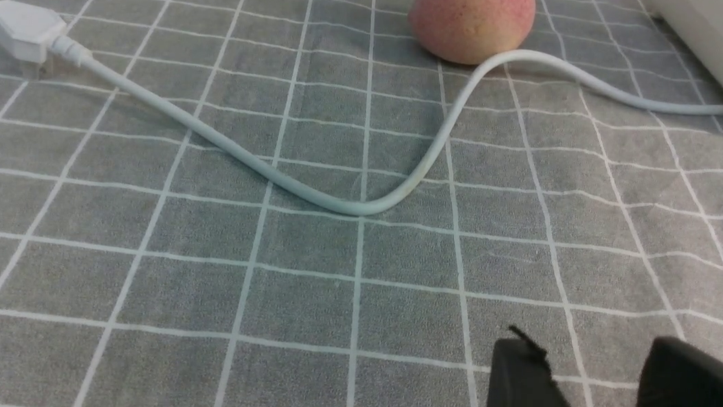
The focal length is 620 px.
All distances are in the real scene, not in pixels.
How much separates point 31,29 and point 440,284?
248 millimetres

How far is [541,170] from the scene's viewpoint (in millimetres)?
359

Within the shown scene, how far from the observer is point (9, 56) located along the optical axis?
359 mm

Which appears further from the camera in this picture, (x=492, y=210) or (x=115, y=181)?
(x=492, y=210)

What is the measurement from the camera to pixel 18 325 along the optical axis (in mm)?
234

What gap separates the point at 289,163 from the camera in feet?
1.08

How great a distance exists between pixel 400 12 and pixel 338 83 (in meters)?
0.12

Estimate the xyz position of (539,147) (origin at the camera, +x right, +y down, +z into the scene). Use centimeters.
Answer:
(10.7, -3.3, 37.6)

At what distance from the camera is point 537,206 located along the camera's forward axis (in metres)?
0.34

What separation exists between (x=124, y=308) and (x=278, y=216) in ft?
0.28

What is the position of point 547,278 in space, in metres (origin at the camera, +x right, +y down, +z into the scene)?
(0.089, 0.036, 0.298)

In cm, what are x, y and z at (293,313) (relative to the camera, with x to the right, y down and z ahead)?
(-2.9, 4.6, 25.9)

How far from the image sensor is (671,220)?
345 mm

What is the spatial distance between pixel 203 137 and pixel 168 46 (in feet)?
0.32

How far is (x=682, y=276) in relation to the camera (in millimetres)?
314

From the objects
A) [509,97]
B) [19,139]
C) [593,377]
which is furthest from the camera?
[509,97]

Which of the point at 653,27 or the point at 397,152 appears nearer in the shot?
the point at 397,152

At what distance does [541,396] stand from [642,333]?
22.0 centimetres

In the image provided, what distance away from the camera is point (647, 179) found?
37.0 cm

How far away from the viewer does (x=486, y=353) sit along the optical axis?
0.26 m

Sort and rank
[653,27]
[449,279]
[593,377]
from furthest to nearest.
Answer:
[653,27], [449,279], [593,377]

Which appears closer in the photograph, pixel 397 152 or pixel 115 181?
pixel 115 181

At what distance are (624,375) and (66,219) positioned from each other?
0.826 ft
